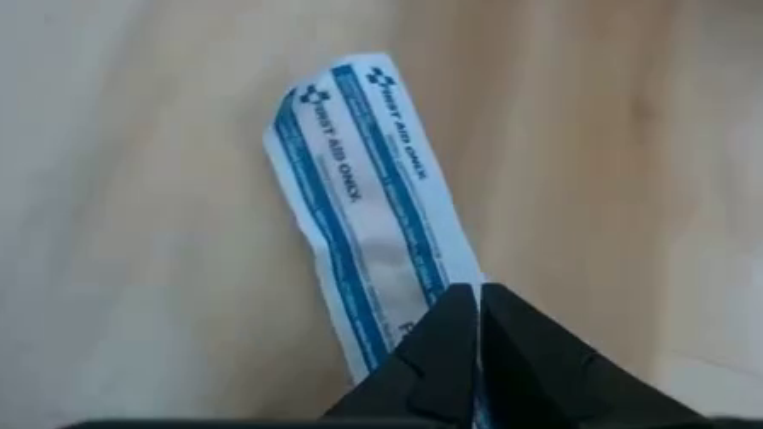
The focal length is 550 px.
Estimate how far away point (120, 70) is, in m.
0.116
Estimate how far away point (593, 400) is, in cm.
6.2
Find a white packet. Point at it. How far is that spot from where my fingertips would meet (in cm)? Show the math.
Where the fingertips would meet: pixel (480, 312), depth ≈ 11.0 cm
White packet: pixel (344, 137), depth ≈ 11.7 cm
Forward = object depth − fingertip depth = 11.7 − 11.0 = 0.7 cm
Right of the fingertips ≈ -2.8 cm
Down from the fingertips ≈ -3.6 cm
Straight-line distance = √(forward² + right² + down²) = √(0.7² + (-2.8)² + (-3.6)²) = 4.6 cm
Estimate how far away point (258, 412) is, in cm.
10.1
